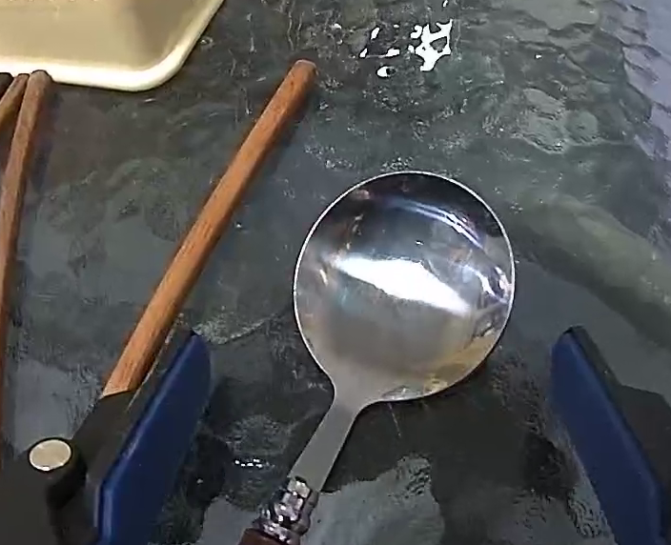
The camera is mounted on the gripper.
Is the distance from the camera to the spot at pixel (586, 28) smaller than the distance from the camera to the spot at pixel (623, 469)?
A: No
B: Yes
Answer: A: No
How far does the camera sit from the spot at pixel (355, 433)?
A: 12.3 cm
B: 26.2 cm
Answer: A: 12.3 cm
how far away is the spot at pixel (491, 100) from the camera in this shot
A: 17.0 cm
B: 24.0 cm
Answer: A: 17.0 cm
